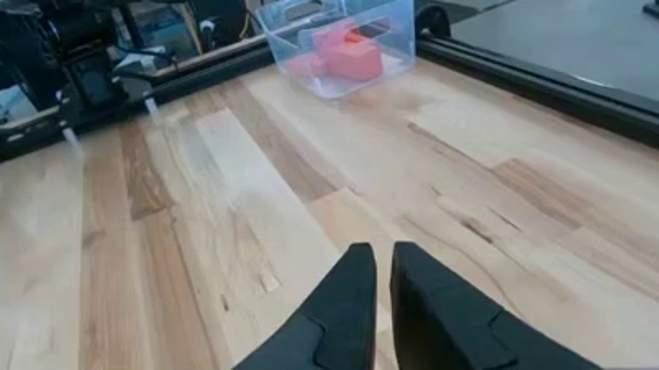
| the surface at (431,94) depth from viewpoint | 20.9 in |
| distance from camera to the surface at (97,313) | 14.2 in |
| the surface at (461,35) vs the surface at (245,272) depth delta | 113.9 in |
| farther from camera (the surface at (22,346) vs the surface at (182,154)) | The surface at (182,154) |
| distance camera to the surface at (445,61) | 23.0 in |
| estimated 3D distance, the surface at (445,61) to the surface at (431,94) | 2.9 in |
